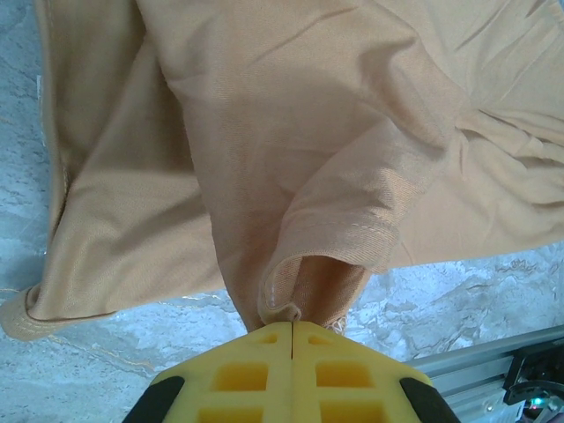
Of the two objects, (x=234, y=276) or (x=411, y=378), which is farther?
(x=234, y=276)

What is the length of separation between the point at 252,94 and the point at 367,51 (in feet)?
0.21

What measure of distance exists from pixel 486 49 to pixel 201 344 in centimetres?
24.8

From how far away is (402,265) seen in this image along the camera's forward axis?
0.816 feet

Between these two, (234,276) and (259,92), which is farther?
(259,92)

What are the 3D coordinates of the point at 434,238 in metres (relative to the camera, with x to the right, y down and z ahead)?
(0.109, 0.019, 0.255)

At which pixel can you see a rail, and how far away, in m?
[493, 357], 0.366 m

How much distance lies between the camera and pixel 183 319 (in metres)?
0.18

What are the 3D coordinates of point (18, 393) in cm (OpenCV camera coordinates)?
(-11.9, 8.0, 15.2)

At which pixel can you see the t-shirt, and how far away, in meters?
(264, 132), 0.139 meters

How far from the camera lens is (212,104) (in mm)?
130

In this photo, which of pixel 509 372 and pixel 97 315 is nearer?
pixel 97 315

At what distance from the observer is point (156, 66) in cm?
14.2

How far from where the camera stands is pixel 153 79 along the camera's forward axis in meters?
0.14

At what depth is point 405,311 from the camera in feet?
0.88

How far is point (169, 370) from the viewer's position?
0.218 ft

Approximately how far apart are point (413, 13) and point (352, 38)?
0.164 feet

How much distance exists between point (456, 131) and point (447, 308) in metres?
0.15

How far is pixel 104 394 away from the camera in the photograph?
17.1 centimetres
